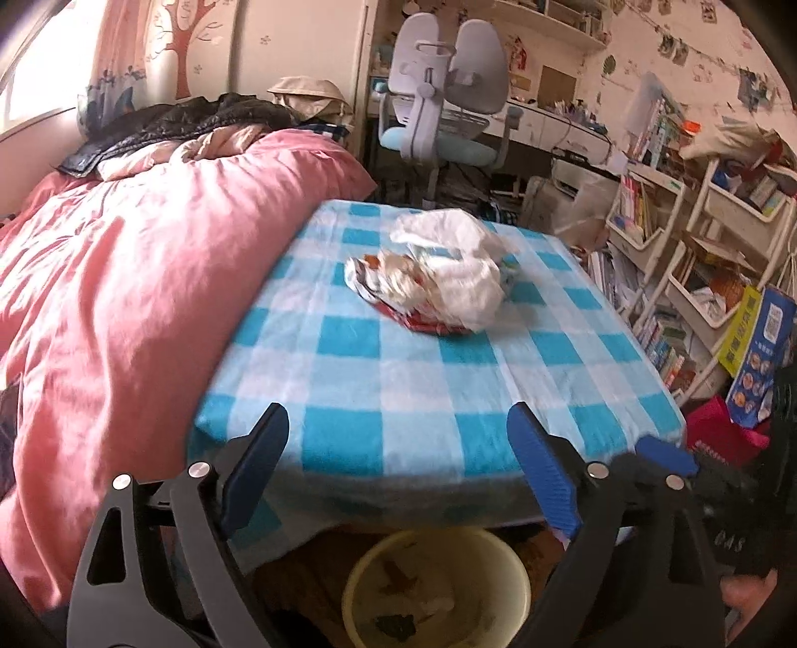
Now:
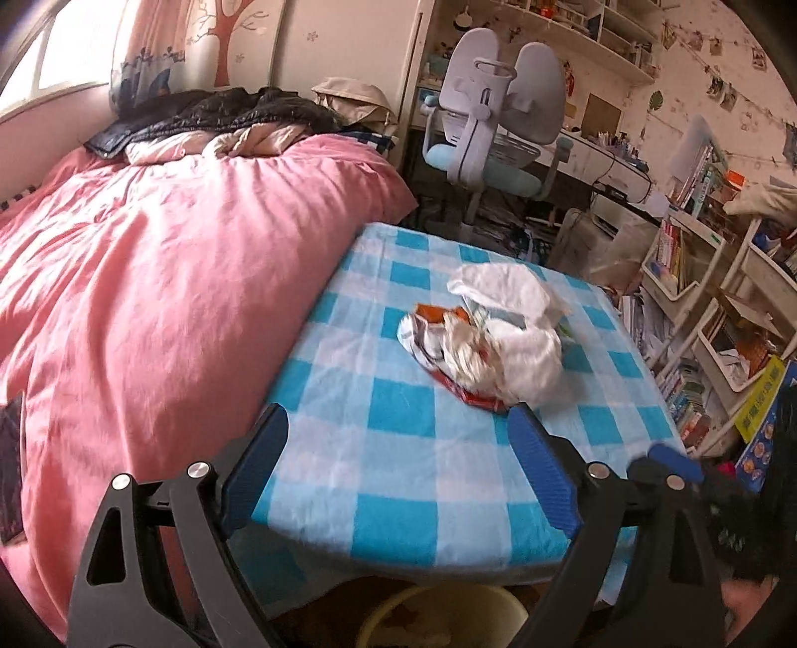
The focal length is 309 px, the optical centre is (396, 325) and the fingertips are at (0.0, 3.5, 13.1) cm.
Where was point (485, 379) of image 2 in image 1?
[416, 295]
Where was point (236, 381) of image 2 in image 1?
[202, 322]
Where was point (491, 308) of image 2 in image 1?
[430, 248]
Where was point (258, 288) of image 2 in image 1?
[221, 253]
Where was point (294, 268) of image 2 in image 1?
[252, 236]
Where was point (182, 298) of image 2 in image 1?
[158, 266]
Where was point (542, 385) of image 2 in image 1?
[481, 306]
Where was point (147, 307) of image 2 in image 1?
[128, 278]
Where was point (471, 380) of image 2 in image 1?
[402, 297]
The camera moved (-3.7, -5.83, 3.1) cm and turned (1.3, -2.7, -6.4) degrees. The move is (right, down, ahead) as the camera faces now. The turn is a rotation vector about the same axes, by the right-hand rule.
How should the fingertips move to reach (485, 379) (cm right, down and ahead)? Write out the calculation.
Same point in image 1: (416, 295)
Lens distortion: small
With the camera's turn undone = (416, 295) rotated by (-1.3, 2.7, 6.4) degrees = (433, 305)
Parallax in y = 305 - 379 = -74 px
Pixels from centre = 305 - 325 = -20 px
Depth = (focal length * move down - pixels from centre * move ahead) / parallax = (309 * (-5.83) - (-20) * 3.1) / (-74) = (-1801.47 - (-62)) / (-74) = -1739.47 / (-74) = 23.5 cm
Right of the camera ~ 7.1 cm
Down from the camera ~ 4.3 cm
Offset = (right, down, depth) - fingertips = (7.1, 4.3, 23.5) - (0.0, 3.5, 13.1) = (7.1, 0.8, 10.4) cm
Between the fingers? no
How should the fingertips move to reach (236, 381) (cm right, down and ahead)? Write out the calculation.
Same point in image 1: (202, 322)
Lens distortion: too large to triangulate
Depth by eye ~ 21.4 cm
Right of the camera ~ -12.4 cm
Down from the camera ~ 4.3 cm
Offset = (right, down, depth) - fingertips = (-12.4, 4.3, 21.4) - (0.0, 3.5, 13.1) = (-12.4, 0.8, 8.3) cm
Between the fingers? no
